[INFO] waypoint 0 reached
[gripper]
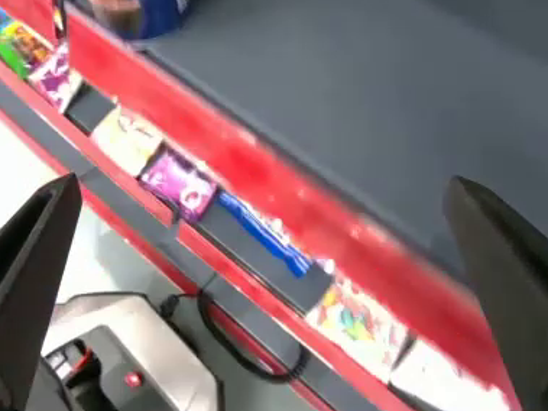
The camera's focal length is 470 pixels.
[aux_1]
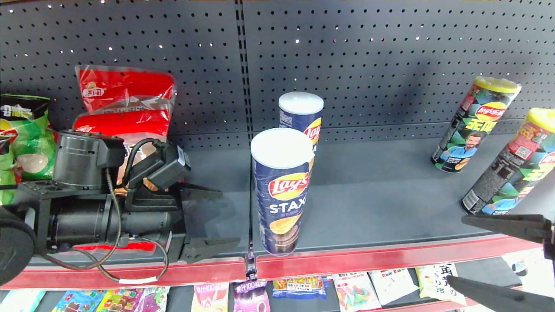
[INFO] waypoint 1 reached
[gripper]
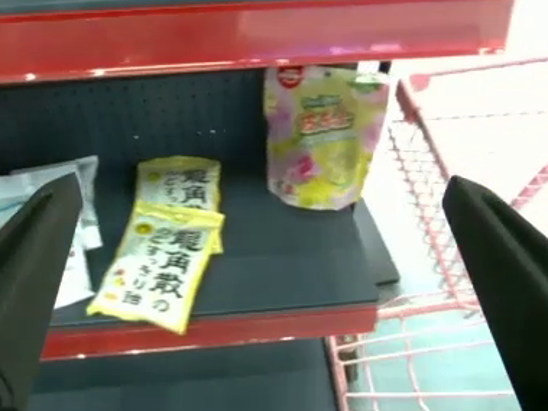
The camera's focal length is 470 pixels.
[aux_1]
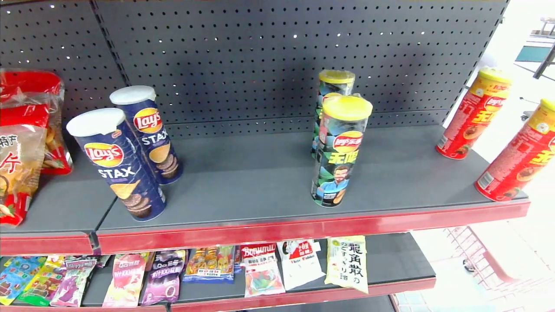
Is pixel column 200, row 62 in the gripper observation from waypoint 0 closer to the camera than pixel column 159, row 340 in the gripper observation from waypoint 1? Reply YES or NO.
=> YES
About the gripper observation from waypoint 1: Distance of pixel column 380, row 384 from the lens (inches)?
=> 41.5 inches
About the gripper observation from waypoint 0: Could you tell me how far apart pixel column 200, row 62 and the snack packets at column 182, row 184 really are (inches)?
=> 16.5 inches
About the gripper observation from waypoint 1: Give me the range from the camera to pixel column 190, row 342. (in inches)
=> 23.7 inches
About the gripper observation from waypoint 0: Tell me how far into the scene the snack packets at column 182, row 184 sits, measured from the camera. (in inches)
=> 27.3 inches
